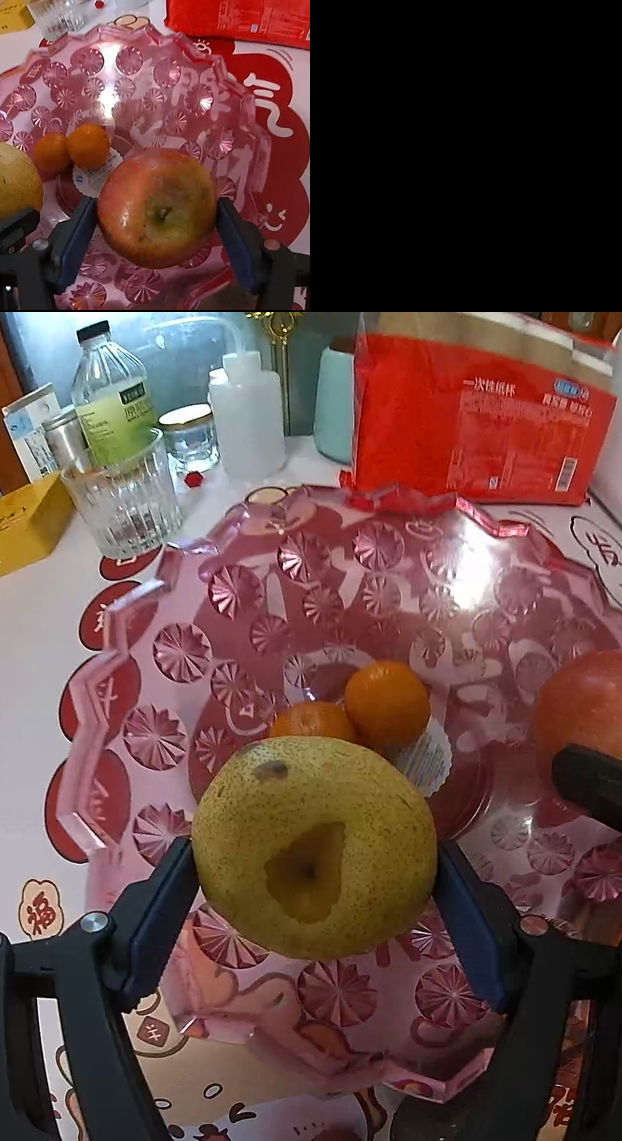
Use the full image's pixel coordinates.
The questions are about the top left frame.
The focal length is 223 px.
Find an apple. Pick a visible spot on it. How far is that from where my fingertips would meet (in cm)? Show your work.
Where the fingertips would meet: pixel (157, 202), depth ~ 12.9 cm
Apple: pixel (157, 206), depth ~ 9.6 cm
Ahead = object depth - fingertip depth = 9.6 - 12.9 = -3.3 cm
Right of the fingertips ~ 0.0 cm
Down from the fingertips ~ -0.8 cm
Total distance = sqrt(ahead**2 + right**2 + down**2) = sqrt((-3.3)**2 + 0.0**2 + (-0.8)**2) = 3.4 cm
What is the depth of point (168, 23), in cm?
29.0
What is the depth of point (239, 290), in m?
0.14
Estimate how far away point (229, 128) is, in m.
0.16
